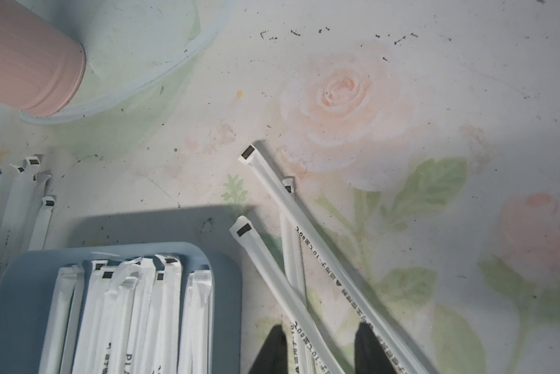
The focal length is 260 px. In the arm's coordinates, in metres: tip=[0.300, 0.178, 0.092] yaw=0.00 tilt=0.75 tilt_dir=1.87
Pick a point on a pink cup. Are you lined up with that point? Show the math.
Pink cup: pixel (2, 52)
Where the gripper would land if lowered straight down: (349, 299)
Error right in the image: about -0.295 m
Error up in the image: about 0.187 m
Image right, in the arm's axes = (cos(yaw), sin(yaw)) = (cos(0.00), sin(0.00)) = (1.000, 0.000)
Image up, in the arm's axes = (-sin(yaw), cos(yaw)) = (0.000, 1.000)
Move = error right * image right + error up * image up = -0.295 * (1.000, 0.000) + 0.187 * (0.000, 1.000) = (-0.295, 0.187) m
Goal = tip + move = (0.300, 0.178) + (-0.295, 0.187) = (0.005, 0.365) m
Length of the move = sqrt((-0.295)^2 + 0.187^2) = 0.349 m
Lined up (within 0.02 m)? 0.349 >= 0.02, so no
